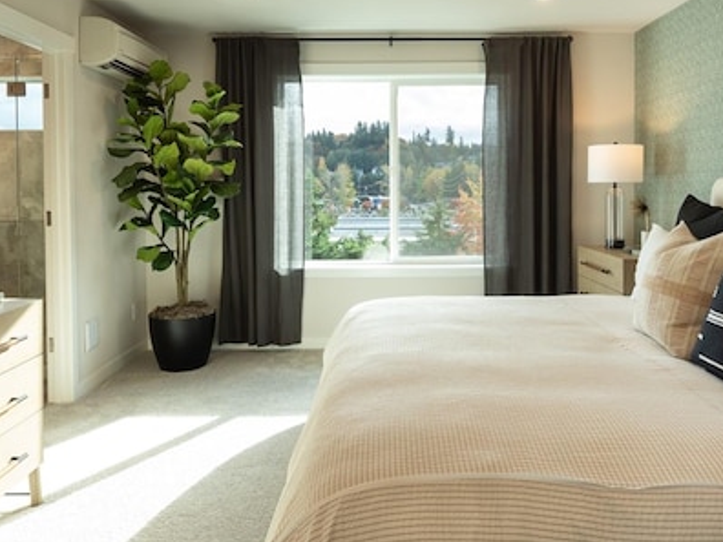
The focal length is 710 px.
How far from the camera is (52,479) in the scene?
3063 millimetres

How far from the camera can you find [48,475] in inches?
122

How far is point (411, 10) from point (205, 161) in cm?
169

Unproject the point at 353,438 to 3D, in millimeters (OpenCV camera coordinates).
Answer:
(-16, 344, 1455)

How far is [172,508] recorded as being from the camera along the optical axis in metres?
2.74

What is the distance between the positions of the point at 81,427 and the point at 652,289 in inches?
114

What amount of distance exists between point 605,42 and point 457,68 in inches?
43.9

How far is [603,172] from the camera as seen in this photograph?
14.8 ft

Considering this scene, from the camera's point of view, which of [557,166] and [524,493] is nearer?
[524,493]

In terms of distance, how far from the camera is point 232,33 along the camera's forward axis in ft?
17.1

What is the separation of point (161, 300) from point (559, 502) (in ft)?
15.4

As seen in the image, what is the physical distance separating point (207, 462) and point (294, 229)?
241 cm

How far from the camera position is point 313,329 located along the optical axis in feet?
18.0

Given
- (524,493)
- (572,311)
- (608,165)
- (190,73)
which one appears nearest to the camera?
(524,493)

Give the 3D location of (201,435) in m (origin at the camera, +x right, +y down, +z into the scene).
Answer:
(-0.79, 0.82, 3.57)

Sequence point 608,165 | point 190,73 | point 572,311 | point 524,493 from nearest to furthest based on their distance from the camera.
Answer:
point 524,493 < point 572,311 < point 608,165 < point 190,73

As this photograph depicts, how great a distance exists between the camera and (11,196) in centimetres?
495

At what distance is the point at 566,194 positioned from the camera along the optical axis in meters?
5.17

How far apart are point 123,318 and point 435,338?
3.31 meters

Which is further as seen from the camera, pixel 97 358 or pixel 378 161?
pixel 378 161

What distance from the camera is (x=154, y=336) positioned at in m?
4.82

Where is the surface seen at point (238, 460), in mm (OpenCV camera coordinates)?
(-550, 852, 3209)

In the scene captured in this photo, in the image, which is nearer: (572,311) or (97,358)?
(572,311)
